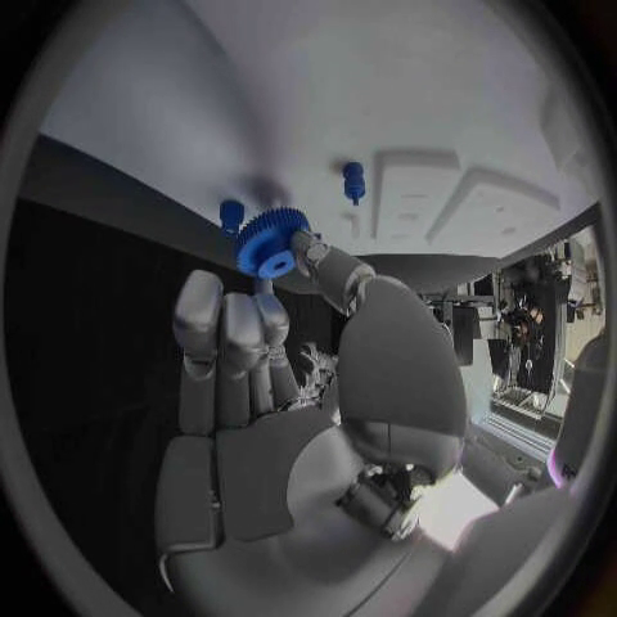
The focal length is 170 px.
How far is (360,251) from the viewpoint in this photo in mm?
238

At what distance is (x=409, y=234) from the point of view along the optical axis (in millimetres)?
159

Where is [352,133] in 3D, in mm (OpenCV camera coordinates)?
(26, -75, 72)

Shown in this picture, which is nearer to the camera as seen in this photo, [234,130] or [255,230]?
[234,130]

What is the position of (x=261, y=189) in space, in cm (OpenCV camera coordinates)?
(-3.3, -7.4, 12.1)

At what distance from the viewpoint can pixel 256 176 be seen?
107mm

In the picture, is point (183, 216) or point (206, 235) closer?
point (183, 216)

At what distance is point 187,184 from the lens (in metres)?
0.103

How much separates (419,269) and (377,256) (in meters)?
0.119

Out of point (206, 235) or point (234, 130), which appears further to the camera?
point (206, 235)

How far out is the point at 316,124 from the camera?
0.069 meters

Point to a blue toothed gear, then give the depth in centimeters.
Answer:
[271, 241], 11.5 centimeters

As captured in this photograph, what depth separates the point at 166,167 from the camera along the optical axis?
82 mm

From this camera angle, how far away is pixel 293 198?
0.133 meters

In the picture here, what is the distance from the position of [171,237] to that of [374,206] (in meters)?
0.256

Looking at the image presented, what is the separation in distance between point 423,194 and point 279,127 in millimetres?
103

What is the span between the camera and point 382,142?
7.3 cm

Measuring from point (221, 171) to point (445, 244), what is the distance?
0.821 ft
